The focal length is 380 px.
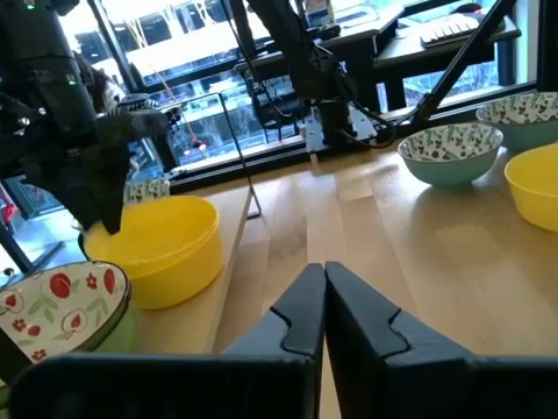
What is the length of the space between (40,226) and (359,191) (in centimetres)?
359.4

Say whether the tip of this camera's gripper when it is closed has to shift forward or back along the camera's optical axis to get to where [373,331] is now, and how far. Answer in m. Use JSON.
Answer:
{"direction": "back", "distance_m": 0.044}

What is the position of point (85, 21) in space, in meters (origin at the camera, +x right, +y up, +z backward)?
(-1.457, 1.415, -2.874)

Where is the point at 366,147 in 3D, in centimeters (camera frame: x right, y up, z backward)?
(15.8, 11.1, -67.1)

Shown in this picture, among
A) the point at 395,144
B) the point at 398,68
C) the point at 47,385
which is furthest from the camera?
the point at 398,68

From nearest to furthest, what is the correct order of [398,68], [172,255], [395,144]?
[172,255], [395,144], [398,68]

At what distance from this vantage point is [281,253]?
0.447m

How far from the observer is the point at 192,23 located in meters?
2.861

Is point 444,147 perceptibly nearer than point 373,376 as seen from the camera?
No

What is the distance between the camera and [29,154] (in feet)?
1.021

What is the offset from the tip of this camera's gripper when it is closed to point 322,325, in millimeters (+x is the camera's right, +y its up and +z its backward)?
(-5, -1, 40)

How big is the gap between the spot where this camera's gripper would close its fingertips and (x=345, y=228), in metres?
0.353

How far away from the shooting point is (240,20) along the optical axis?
1.188 m

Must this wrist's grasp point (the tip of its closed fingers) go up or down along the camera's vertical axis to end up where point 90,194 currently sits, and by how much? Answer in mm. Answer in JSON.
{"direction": "up", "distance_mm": 33}

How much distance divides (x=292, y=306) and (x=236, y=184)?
2.015ft

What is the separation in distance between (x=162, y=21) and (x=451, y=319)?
3.159 meters

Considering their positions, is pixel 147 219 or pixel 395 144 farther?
pixel 395 144

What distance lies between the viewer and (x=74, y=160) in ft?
1.062

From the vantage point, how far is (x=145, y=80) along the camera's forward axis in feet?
9.991

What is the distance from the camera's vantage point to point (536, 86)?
2.080 ft

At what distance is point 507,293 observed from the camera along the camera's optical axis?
299 millimetres

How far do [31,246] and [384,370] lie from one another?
3558 millimetres

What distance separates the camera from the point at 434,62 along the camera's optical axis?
0.976 meters

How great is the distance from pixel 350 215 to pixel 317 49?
0.973ft

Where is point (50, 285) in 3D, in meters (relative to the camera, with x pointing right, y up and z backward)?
(-0.181, -0.061, -0.302)
